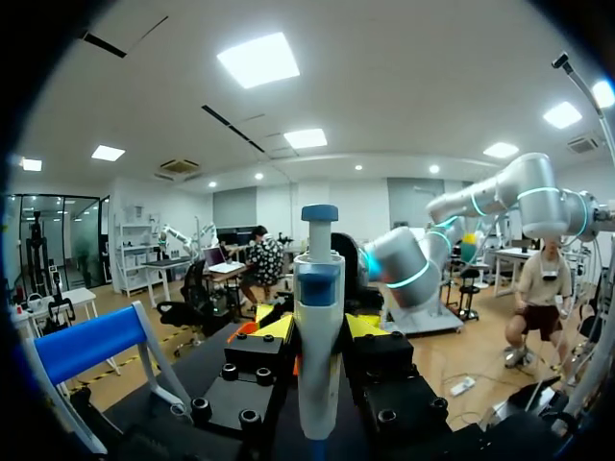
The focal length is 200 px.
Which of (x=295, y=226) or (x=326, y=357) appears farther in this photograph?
(x=295, y=226)

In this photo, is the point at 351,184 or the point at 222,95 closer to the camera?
the point at 222,95

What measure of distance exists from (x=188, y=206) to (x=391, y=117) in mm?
5480

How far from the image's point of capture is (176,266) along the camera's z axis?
2502 mm

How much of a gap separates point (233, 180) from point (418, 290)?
5256 mm

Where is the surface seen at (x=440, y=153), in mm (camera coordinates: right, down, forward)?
(2456, -1741, 3263)

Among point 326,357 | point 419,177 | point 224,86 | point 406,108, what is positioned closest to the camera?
point 326,357

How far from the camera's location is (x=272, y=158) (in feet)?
12.548

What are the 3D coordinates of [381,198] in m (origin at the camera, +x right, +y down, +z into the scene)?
(1.715, -1.117, 5.160)

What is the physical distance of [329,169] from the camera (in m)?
4.463

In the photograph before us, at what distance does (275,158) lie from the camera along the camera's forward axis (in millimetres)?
3830

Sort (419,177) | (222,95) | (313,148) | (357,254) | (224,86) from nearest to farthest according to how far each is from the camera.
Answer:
(357,254) < (224,86) < (222,95) < (313,148) < (419,177)

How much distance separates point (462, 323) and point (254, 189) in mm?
5770

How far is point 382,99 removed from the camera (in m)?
1.863

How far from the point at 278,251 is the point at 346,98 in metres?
2.018

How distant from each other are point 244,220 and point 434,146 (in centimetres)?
520.8

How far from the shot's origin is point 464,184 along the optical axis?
4.722 m

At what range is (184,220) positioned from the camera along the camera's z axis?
481.9cm

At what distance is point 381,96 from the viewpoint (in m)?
1.814

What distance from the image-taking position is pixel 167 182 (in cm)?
394.2

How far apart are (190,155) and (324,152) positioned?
8.276ft

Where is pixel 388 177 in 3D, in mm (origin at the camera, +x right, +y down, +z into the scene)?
(1934, -1715, 5119)

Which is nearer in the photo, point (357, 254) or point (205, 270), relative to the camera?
point (357, 254)
